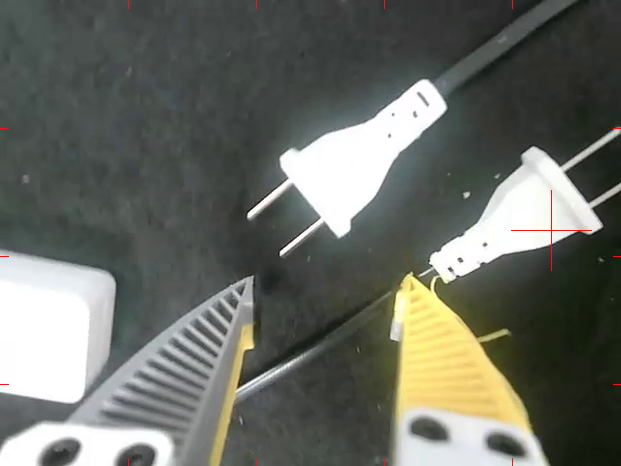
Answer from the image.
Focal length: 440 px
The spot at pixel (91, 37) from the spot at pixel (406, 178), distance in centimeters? 7.6
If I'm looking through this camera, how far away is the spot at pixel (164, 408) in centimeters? 8.1
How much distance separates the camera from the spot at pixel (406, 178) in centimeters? 10.5
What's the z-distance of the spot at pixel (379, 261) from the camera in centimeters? 11.1
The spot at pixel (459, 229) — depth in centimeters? 10.8
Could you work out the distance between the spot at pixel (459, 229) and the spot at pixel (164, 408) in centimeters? 7.7
